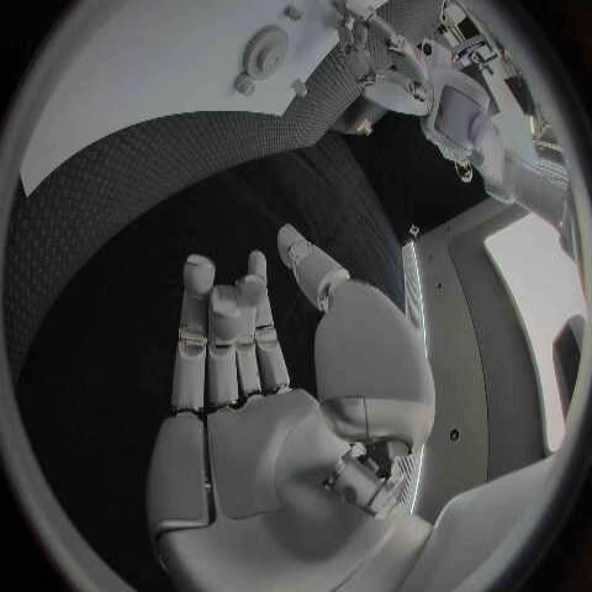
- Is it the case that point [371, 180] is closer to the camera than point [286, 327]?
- No.
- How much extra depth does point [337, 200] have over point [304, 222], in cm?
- About 39 cm.
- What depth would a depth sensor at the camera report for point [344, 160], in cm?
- About 174 cm.
